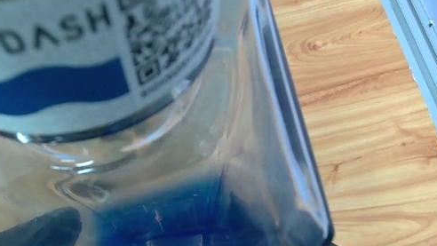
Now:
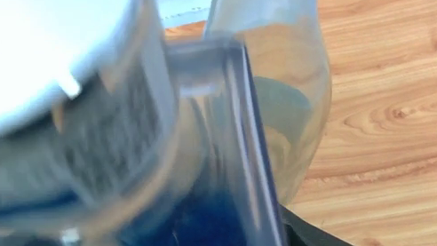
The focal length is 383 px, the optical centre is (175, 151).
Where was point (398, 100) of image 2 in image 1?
[312, 34]
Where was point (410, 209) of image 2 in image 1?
[320, 131]
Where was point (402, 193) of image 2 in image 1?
[314, 117]
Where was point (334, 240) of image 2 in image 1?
on the gripper
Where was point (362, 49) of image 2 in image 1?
out of view
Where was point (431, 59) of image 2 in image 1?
out of view
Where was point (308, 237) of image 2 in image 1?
on the gripper
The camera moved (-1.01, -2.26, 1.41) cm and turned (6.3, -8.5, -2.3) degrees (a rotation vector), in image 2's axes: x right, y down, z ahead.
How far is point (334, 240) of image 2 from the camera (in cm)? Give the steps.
Match in image 1: it moves with the camera, so can't triangulate
Depth by eye: about 9.5 cm
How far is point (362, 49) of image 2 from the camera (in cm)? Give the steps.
Match in image 1: out of view, so can't triangulate
Depth by eye: about 37.7 cm
